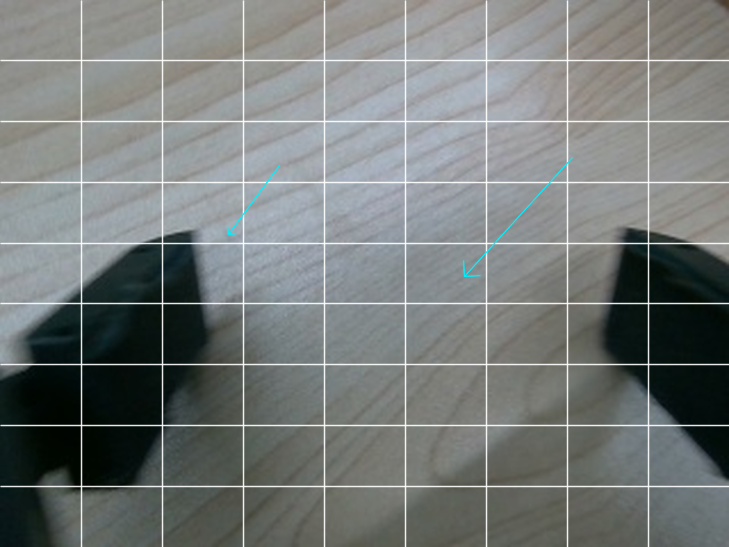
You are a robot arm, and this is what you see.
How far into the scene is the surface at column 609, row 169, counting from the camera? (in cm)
Its depth is about 11.4 cm.
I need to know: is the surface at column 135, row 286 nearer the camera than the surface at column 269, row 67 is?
yes
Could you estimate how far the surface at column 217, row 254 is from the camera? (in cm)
I'd estimate 10.7 cm.
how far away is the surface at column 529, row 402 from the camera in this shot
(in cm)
The depth is 9.3 cm.
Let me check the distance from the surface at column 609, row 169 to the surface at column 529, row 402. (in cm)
That's roughly 5.9 cm.
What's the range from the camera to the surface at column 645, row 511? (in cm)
Its depth is about 8.6 cm.
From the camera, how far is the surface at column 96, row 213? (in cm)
Looks like 11.1 cm.
